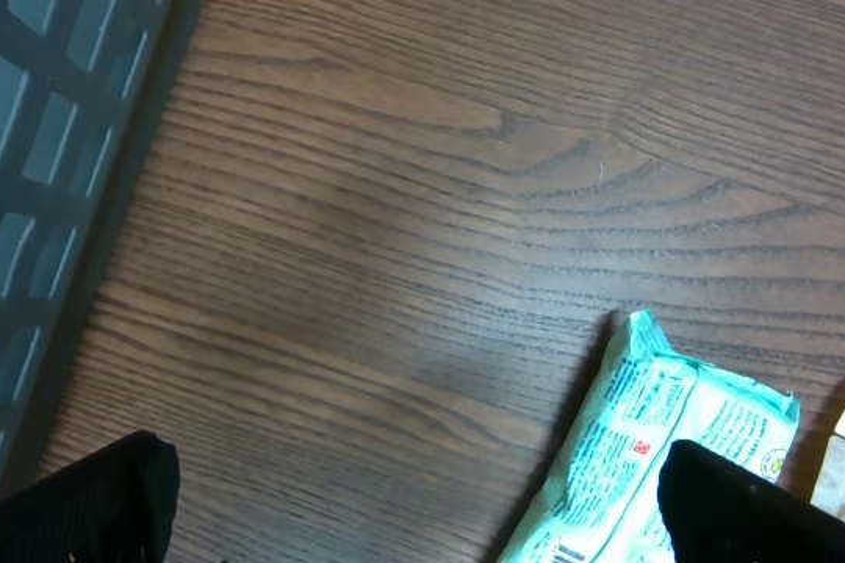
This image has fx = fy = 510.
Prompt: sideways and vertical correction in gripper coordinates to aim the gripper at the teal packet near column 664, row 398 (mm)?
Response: Move the gripper 91 millimetres right and 46 millimetres down.

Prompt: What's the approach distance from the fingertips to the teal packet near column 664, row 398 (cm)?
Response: Roughly 7.6 centimetres.

